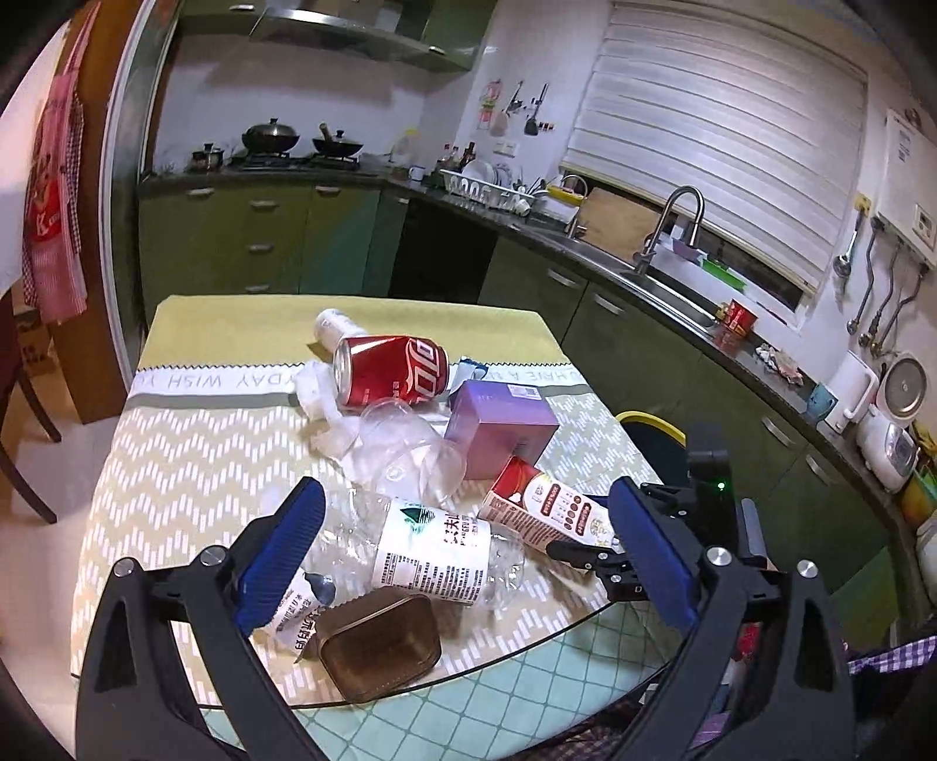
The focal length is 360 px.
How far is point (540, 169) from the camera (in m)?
1.611
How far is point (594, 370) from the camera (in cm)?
106.7
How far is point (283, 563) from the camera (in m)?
0.081
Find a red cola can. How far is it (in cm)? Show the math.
Position in the image: (390, 368)
Edge pixels: (335, 378), (448, 361)
Size in the image = sqrt((448 - 335)^2 + (378 - 361)^2) = 114 px
Physical size: about 11.3 cm
Distance from the camera = focal length * physical size / size in the image = 360 * 11.3 / 114 = 35.7 cm
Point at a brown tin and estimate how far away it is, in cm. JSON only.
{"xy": [380, 640], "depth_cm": 17.6}
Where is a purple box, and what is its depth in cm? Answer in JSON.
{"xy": [498, 428], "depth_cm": 28.8}
